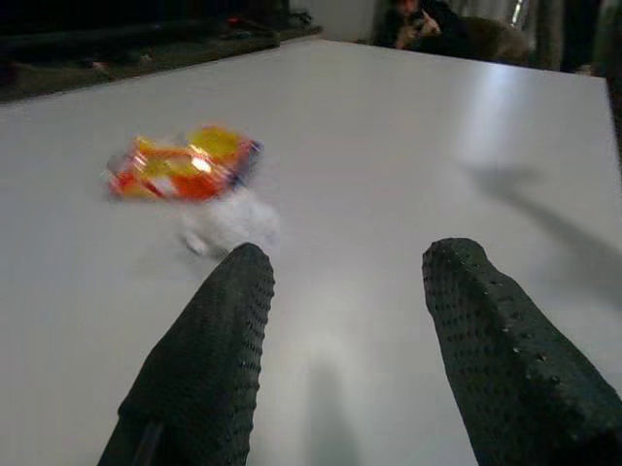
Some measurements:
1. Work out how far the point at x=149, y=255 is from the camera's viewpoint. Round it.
0.25 metres
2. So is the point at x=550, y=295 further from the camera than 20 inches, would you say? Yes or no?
No
